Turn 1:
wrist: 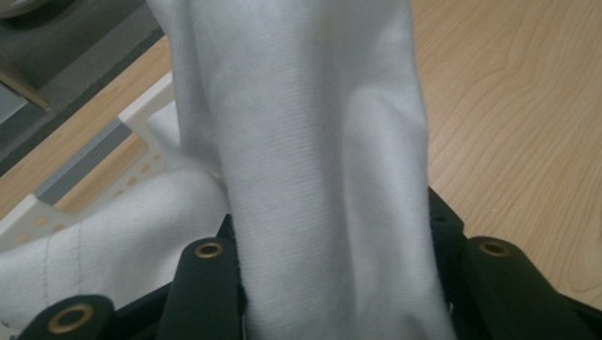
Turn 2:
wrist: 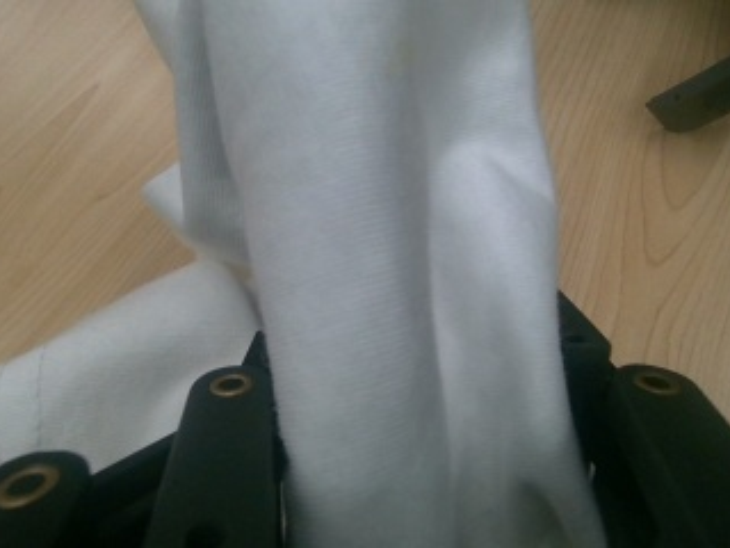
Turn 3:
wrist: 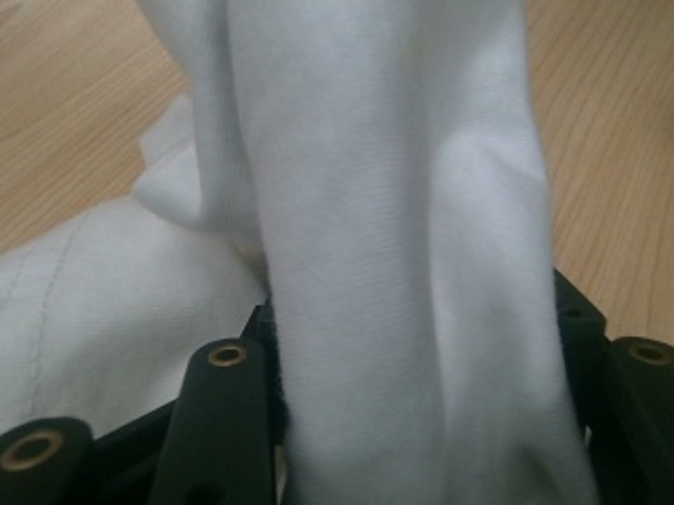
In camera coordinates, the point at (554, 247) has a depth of 5.3 inches.
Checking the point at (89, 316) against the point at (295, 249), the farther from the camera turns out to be the point at (89, 316).
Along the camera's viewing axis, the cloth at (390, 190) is 2.6 inches out.
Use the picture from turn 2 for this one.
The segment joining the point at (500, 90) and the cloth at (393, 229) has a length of 1.5 inches.
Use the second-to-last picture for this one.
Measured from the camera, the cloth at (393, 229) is 2.7 inches away.
